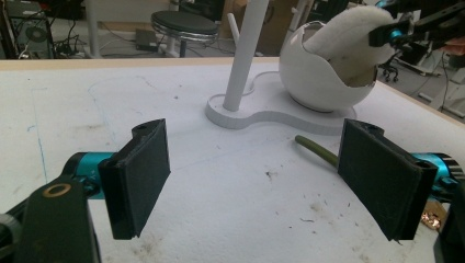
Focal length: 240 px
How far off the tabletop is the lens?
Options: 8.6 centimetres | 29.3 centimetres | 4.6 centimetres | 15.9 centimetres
15.9 centimetres
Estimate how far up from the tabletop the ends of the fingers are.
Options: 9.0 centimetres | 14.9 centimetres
9.0 centimetres
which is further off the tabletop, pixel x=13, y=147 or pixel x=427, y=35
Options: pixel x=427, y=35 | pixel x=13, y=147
pixel x=427, y=35
